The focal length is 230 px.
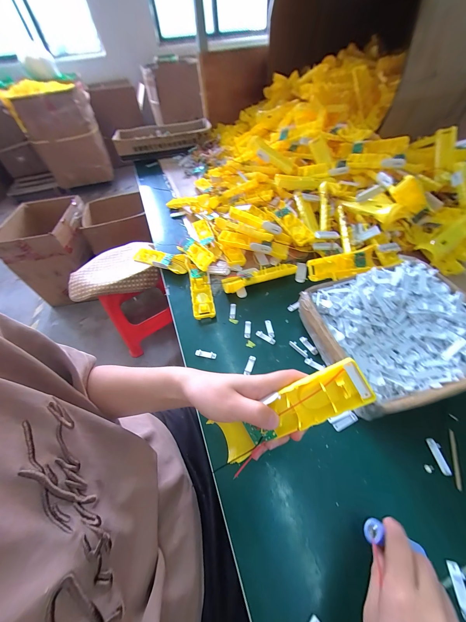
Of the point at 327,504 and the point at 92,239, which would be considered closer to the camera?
the point at 327,504

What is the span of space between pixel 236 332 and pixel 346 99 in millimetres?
914

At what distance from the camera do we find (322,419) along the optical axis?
0.716 feet

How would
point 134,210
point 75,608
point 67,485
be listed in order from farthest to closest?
point 134,210 > point 67,485 > point 75,608

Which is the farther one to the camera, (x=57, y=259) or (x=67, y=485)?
(x=57, y=259)

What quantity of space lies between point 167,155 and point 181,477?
119.1cm

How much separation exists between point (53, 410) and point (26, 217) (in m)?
1.86

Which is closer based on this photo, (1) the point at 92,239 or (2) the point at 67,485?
(2) the point at 67,485

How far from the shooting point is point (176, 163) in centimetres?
102.1

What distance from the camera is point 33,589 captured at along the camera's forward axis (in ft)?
0.47

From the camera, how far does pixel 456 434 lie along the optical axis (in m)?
0.31

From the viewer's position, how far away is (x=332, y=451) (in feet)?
1.01

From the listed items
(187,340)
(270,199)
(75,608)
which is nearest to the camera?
(75,608)

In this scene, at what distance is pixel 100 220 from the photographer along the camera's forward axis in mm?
1576

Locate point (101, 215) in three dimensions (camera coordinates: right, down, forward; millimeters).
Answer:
(-904, -660, 1568)

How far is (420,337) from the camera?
0.35 meters

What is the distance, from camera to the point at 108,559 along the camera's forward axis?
20.4cm

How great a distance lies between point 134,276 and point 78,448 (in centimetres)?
88.7

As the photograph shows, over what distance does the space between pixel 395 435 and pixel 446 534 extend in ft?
0.32

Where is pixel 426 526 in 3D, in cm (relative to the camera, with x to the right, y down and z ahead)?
(21.8, 24.2, 25.6)

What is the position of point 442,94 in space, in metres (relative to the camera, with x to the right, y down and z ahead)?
(0.608, -0.629, 0.661)

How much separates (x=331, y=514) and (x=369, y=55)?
55.80 inches

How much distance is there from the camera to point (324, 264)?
18.11 inches
